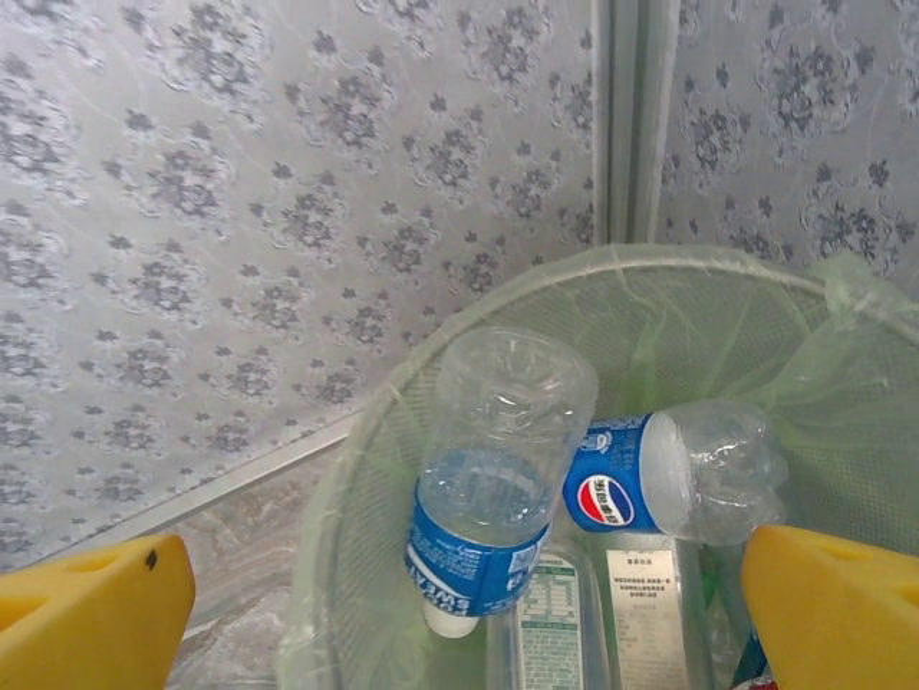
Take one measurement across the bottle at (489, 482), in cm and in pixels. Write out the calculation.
True size ~ 15.1 cm
Opposite edges: (446, 635), (532, 332)
Size in pixels = sqrt((532 - 446)**2 + (635 - 332)**2) = 315 px
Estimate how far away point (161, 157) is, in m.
0.338
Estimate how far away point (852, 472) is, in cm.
27.3
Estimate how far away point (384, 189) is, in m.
0.417
